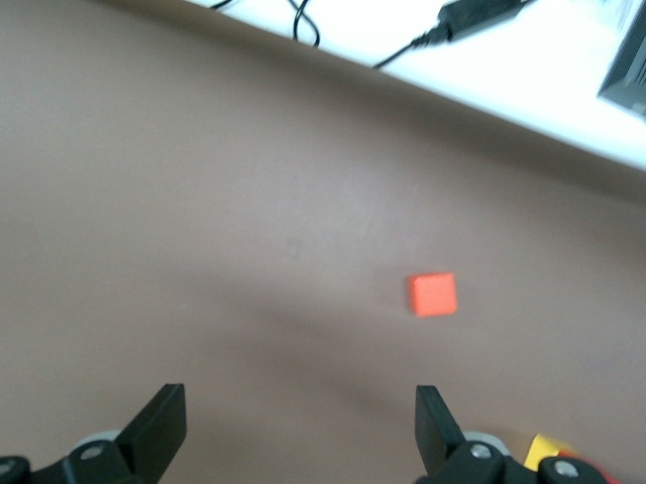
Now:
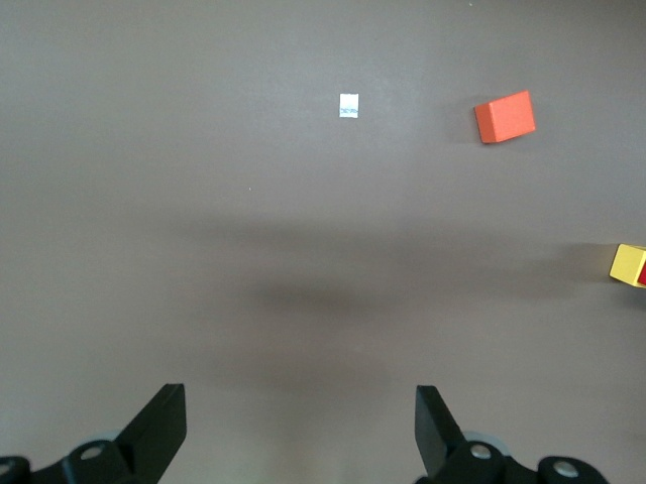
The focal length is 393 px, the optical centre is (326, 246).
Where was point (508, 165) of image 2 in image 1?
[432, 334]
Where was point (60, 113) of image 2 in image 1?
[31, 198]
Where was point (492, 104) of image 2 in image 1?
[419, 278]
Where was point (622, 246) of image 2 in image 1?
[539, 435]
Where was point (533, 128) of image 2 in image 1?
[455, 308]
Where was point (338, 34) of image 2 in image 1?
[296, 187]
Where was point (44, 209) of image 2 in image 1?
out of view
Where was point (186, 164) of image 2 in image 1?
[131, 268]
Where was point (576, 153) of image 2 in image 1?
[498, 336]
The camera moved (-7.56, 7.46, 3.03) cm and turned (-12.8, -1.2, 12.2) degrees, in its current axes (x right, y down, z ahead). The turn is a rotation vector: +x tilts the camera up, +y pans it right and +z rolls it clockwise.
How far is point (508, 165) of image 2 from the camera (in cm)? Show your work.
Match in image 1: (432, 334)
Lens distortion: small
Without the rotation = (432, 334) rotated by (12.8, 1.2, -12.2) degrees = (446, 221)
Disparity in x = 446 − 508 = -62 px
Pixels from centre = 446 − 326 = 120 px
Depth = (focal length × move right − pixels from centre × move ahead) / disparity = (393 × (-7.56) − 120 × 3.03) / (-62) = (-2971.08 − 363.6) / (-62) = -3334.68 / (-62) = 53.8 cm
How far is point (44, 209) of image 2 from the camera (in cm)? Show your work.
Match in image 1: out of view, so can't triangulate
Depth by eye ≈ 53.9 cm
